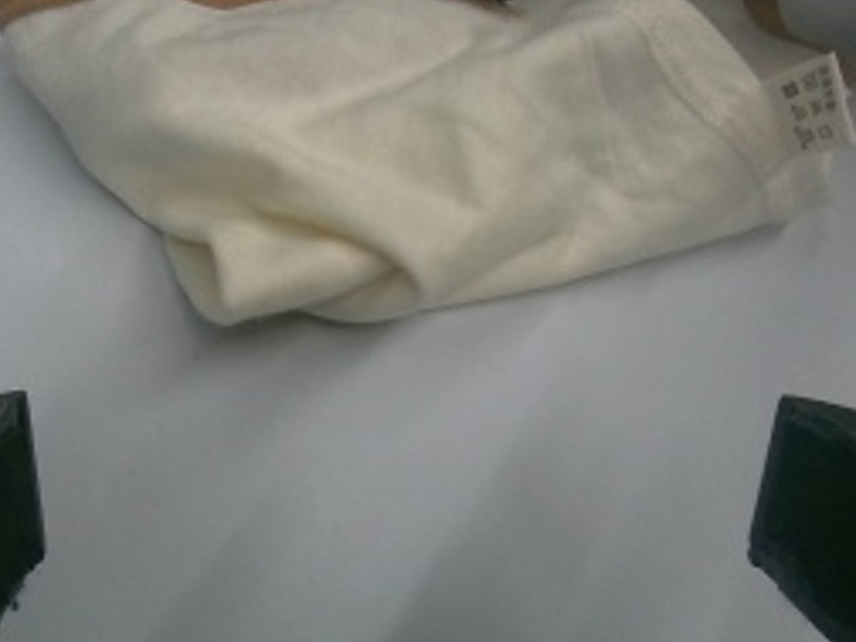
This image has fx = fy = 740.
**Question:** What's the physical length of the white care label?
**Answer:** 0.8 inches

